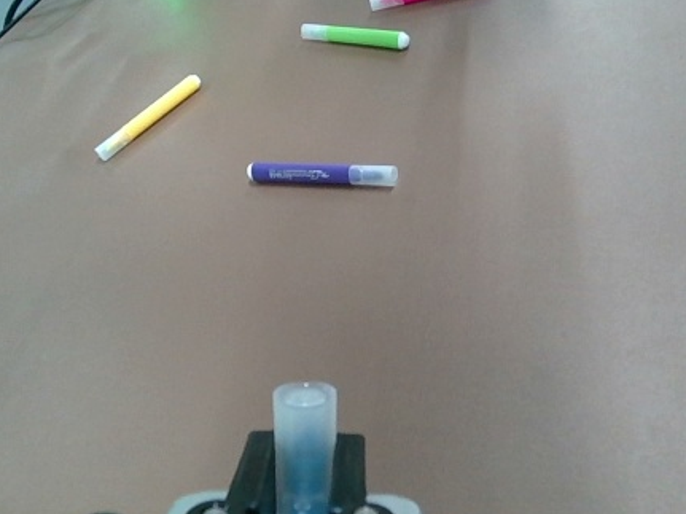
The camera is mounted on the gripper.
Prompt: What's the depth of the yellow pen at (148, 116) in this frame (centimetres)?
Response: about 63.1 centimetres

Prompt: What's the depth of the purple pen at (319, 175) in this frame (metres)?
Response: about 0.485 metres

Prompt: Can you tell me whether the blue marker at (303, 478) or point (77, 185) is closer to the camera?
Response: the blue marker at (303, 478)

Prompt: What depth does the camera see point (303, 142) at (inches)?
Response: about 21.0 inches

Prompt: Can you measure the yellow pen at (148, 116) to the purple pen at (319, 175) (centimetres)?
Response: about 24.5 centimetres

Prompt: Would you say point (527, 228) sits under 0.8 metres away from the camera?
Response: yes

